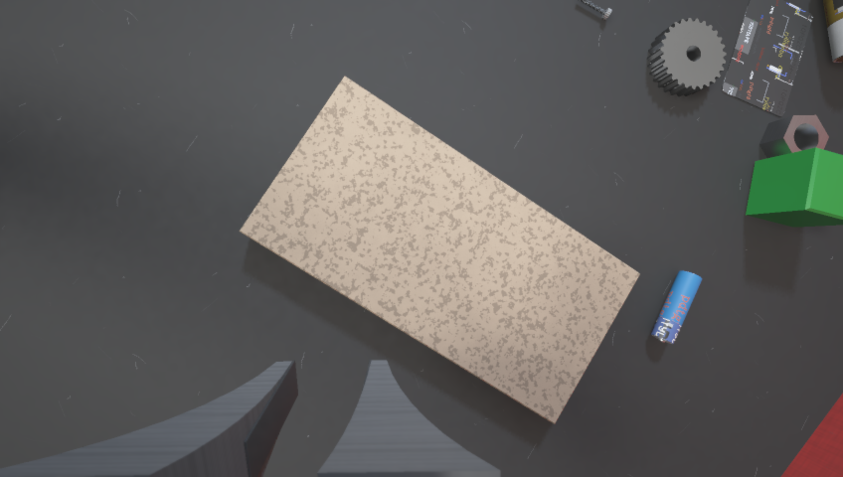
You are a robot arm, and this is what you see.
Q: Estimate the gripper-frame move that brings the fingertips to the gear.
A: 0.211 meters right; 0.127 meters up; 0.183 meters forward
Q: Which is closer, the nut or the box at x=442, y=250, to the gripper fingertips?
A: The box
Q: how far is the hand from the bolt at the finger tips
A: 0.294 meters
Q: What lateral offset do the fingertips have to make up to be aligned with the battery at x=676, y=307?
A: 0.200 meters right
